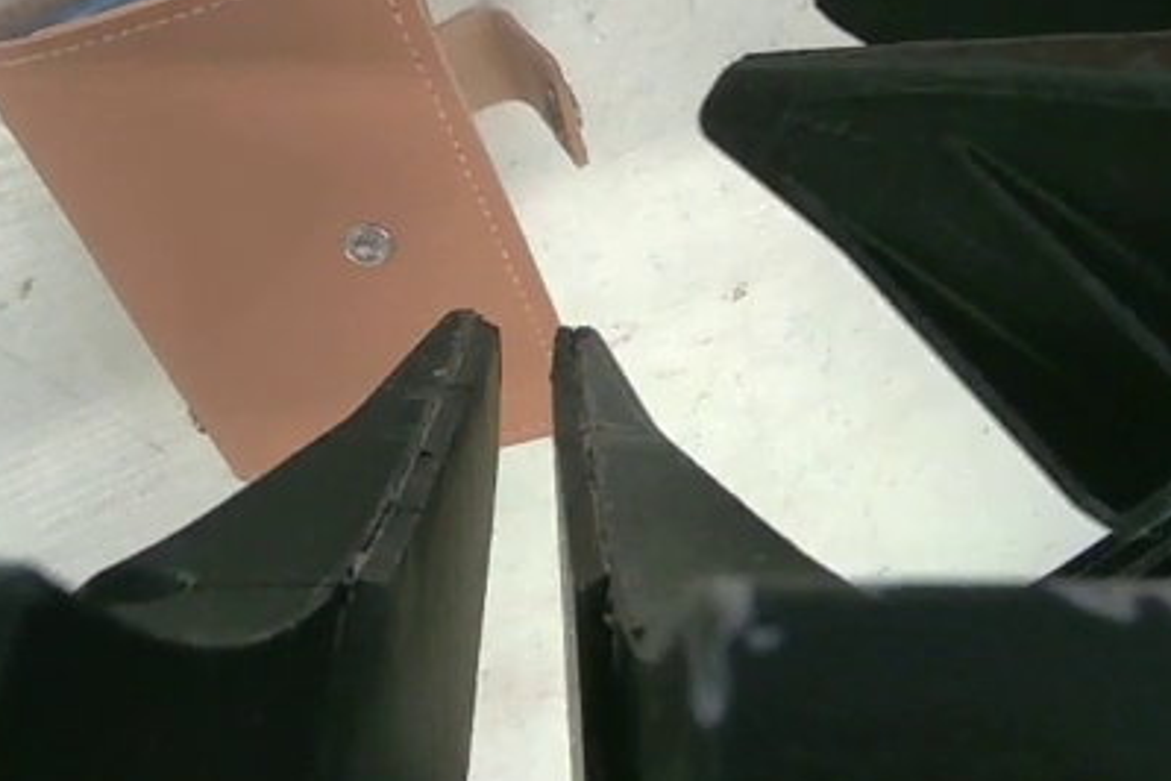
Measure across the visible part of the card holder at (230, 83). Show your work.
Real span ≈ 9.6 cm
Edge pixels: (127, 313), (542, 46)
Span in the image = √((542 - 127)² + (313 - 46)²) = 493 px
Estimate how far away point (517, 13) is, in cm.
26.8
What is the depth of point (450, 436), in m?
0.110
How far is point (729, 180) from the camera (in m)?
0.321
